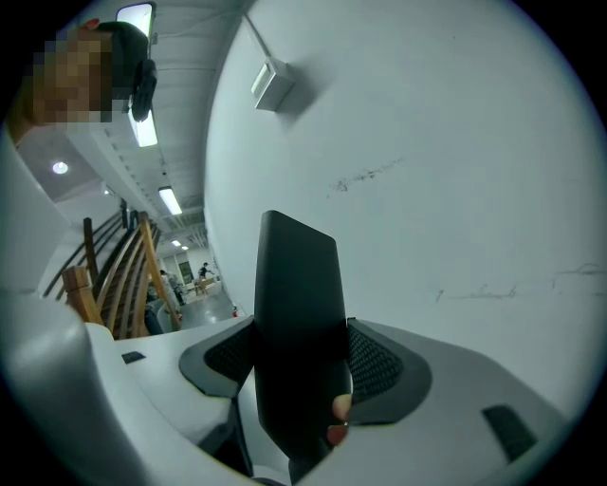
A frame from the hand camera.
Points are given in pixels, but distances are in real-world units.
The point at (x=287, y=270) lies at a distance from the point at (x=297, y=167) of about 21.3 cm.
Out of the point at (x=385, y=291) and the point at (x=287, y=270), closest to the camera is the point at (x=287, y=270).
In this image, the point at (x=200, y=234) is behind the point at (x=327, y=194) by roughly 394.7 cm.
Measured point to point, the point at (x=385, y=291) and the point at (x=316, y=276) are 13.1 cm apart.
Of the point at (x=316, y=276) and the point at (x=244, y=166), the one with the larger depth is the point at (x=244, y=166).
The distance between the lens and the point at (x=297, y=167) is 24.0 cm.
